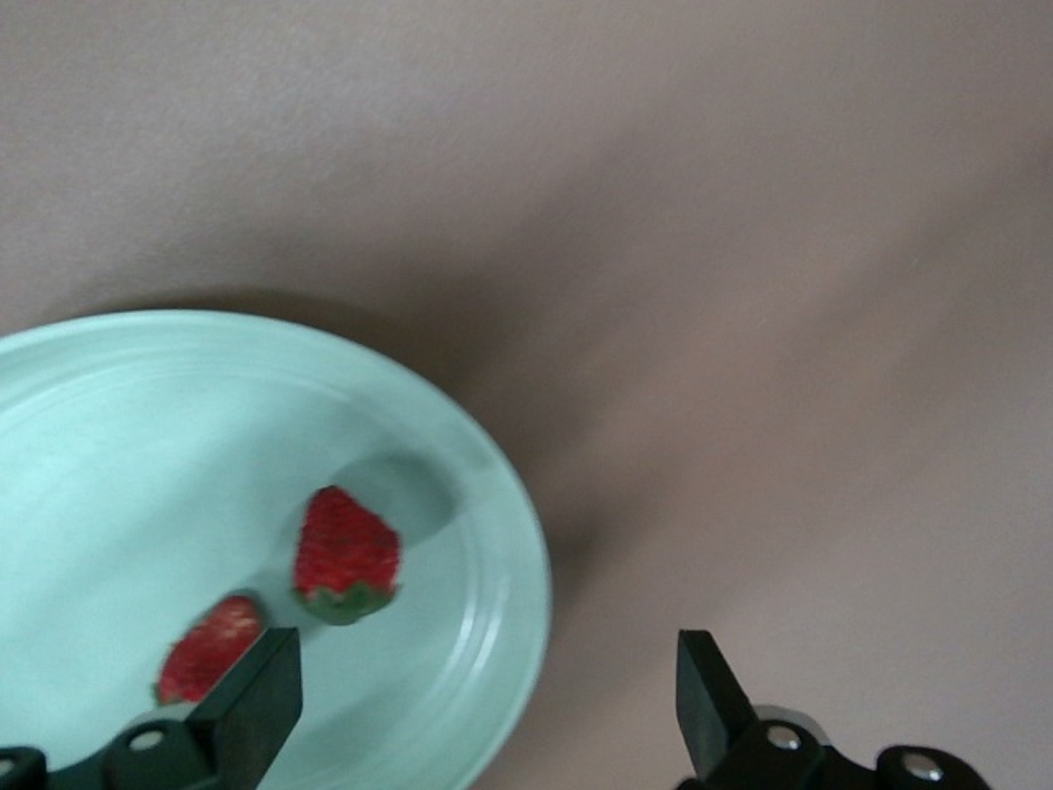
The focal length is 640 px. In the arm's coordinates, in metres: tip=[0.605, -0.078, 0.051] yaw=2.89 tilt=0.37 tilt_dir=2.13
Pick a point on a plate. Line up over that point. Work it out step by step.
Plate: pixel (479, 496)
Spot straight below the gripper: (460, 548)
Error right in the picture ≈ 0.007 m
Error up in the picture ≈ 0.019 m
Picture right, in the arm's axes = (cos(yaw), sin(yaw)) = (cos(2.89), sin(2.89)) = (-0.969, 0.249)
Picture up, in the arm's axes = (-sin(yaw), cos(yaw)) = (-0.249, -0.969)
Move = error right × picture right + error up × picture up = 0.007 × (-0.969, 0.249) + 0.019 × (-0.249, -0.969) = (-0.012, -0.017) m
Goal = tip + move = (0.605, -0.078) + (-0.012, -0.017) = (0.593, -0.095) m
Length of the move = √((-0.012)² + (-0.017)²) = 0.021 m
Lined up before moving (within 0.02 m)? 0.021 ≥ 0.02, so no
